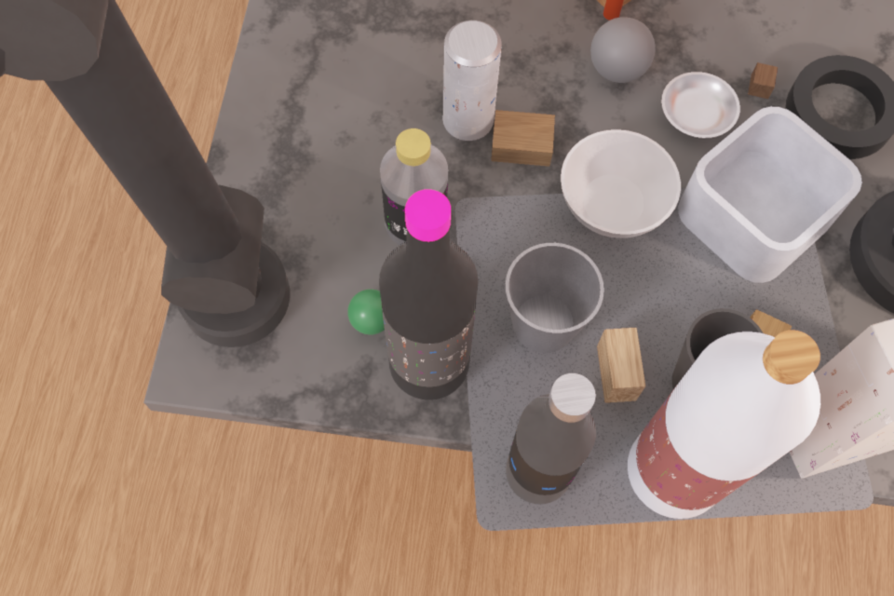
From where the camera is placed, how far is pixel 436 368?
812 millimetres

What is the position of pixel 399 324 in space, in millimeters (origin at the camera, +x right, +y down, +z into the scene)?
(-36, 20, 737)

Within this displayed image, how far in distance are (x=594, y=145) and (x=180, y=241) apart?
42.9 centimetres

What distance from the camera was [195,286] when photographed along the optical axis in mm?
799

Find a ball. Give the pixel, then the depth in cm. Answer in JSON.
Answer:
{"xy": [622, 49], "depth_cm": 98.0}

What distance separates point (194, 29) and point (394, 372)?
5.081 feet

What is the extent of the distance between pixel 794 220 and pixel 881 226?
80 mm

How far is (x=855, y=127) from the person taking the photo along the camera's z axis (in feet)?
3.341

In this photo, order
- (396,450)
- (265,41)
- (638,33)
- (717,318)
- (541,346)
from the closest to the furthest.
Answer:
(717,318), (541,346), (638,33), (265,41), (396,450)

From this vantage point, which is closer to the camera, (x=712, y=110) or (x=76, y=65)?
(x=76, y=65)

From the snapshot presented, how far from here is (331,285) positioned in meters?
0.938

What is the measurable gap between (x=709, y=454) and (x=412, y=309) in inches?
9.29

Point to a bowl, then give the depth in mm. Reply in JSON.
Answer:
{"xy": [700, 104], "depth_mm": 1022}

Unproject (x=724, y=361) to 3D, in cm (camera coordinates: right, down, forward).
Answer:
(18.4, 4.2, 63.9)

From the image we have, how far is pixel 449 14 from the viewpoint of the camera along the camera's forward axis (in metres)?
1.069

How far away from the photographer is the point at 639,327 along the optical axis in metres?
0.925

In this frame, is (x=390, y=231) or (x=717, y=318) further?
(x=390, y=231)

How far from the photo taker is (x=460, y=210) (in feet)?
3.189

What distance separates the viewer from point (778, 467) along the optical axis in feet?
2.866
